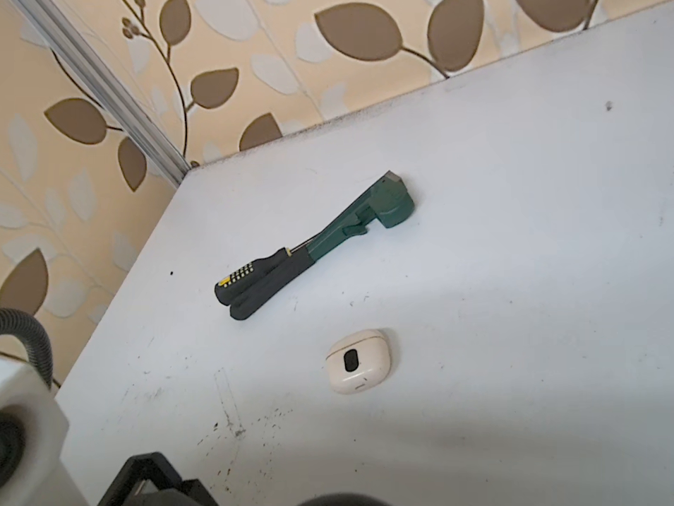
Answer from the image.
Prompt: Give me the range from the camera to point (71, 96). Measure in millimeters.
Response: 758 mm.

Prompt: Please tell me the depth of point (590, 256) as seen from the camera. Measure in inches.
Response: 13.9 in.

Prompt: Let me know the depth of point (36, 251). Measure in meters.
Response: 0.675 m.

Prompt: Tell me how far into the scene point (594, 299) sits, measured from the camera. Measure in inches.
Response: 13.0 in.

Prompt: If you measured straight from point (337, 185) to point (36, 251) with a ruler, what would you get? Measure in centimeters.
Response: 45.0 cm.

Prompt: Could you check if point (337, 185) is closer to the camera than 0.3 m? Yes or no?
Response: No.

